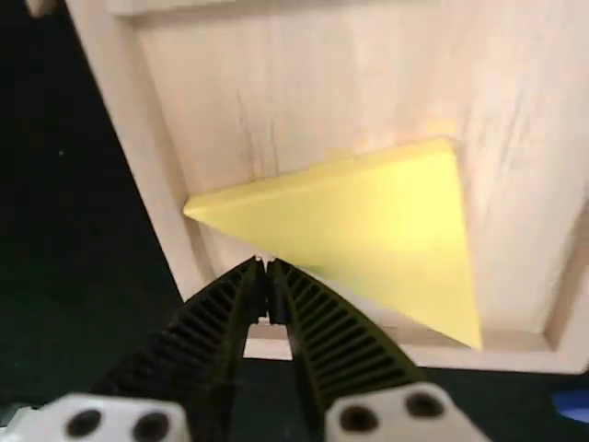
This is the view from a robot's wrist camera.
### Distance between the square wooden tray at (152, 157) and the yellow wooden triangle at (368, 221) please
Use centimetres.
Best guess: 5.9 centimetres.

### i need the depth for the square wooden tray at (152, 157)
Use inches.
Its depth is about 4.3 inches.

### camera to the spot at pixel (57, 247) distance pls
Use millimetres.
137 millimetres.

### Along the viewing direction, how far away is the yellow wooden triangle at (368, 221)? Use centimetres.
Depth: 11.0 centimetres.

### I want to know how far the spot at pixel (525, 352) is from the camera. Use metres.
About 0.128 metres.

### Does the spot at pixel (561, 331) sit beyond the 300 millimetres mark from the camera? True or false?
false

